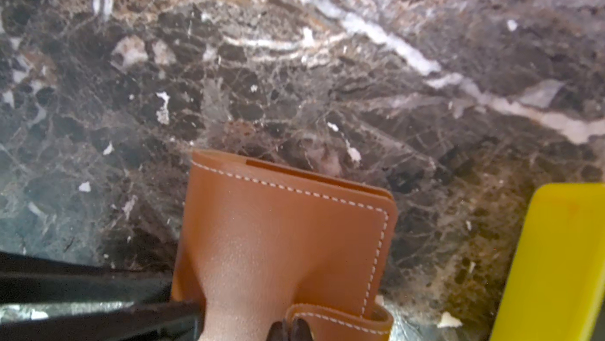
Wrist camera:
Give me the in-plane correction for aiming the gripper at the yellow tray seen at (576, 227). Answer in metres. Reply in plain English. Answer: Move 0.077 meters right and 0.041 meters up.
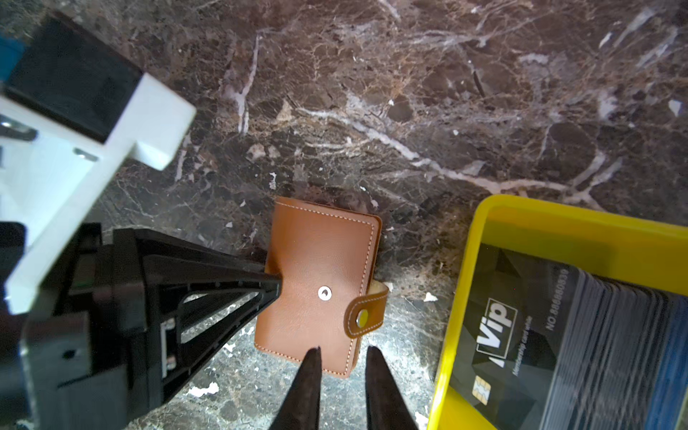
Give me the in-plane correction for aiming the gripper at the yellow tray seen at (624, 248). Answer in metres. Reply in plain English. Answer: Move 0.159 meters right and 0.016 meters up.
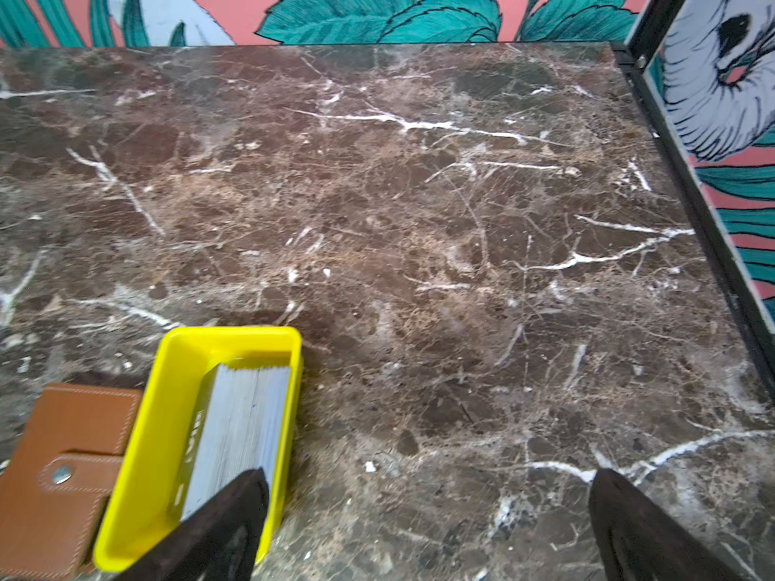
Give me the in-plane correction for aiming the gripper at the snapped-shut card holder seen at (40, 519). Answer in metres. Reply in plain English. Answer: Move 0.245 meters left and 0.122 meters down.
